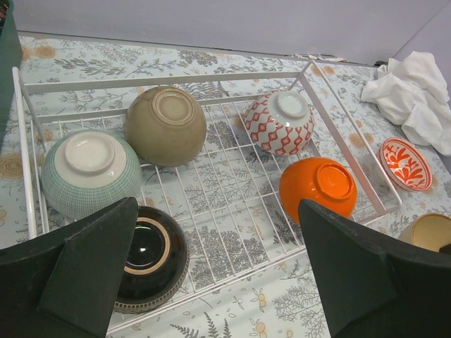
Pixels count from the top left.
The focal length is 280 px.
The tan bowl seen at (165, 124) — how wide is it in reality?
It's about 0.103 m across.

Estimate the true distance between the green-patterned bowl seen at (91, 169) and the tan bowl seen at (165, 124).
They're about 0.096 m apart.

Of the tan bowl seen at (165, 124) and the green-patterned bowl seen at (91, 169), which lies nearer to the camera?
The nearer one is the green-patterned bowl.

